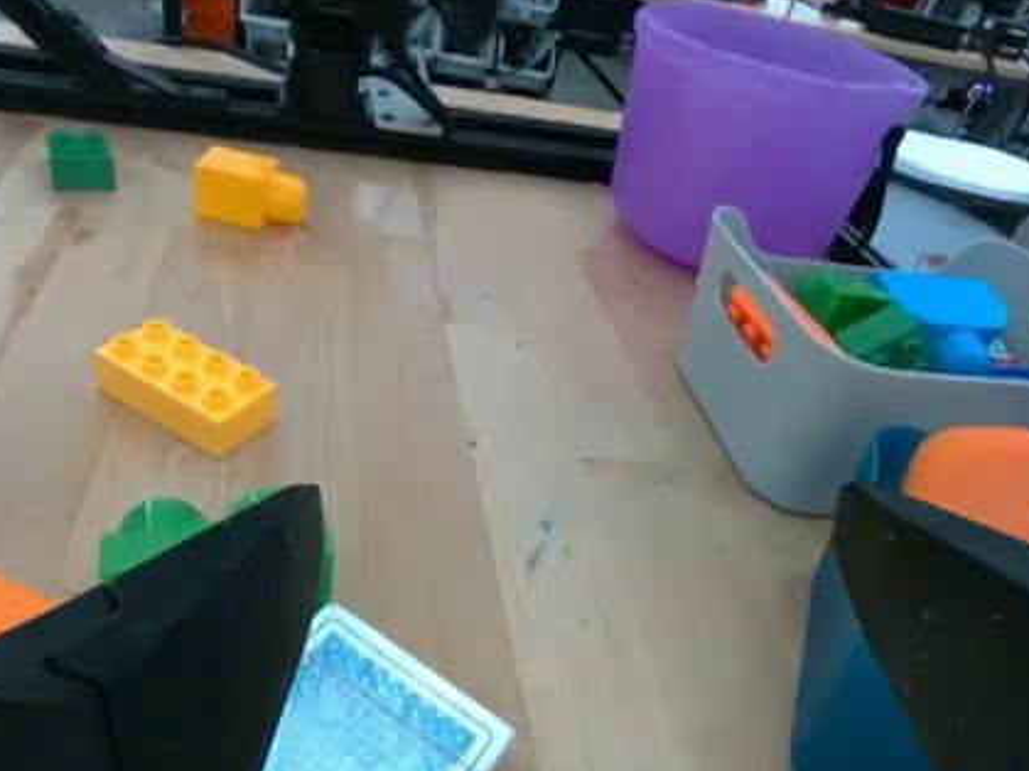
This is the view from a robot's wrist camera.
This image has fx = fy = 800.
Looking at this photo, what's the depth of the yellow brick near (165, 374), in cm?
Roughly 30.0 centimeters.
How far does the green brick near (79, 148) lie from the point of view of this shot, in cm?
It's 43.5 centimeters away.
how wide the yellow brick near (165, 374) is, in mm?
It's about 35 millimeters across.
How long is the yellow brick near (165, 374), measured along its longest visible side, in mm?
Roughly 66 millimeters.
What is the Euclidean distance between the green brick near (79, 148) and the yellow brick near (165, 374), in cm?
Around 21.2 centimeters, point to point.
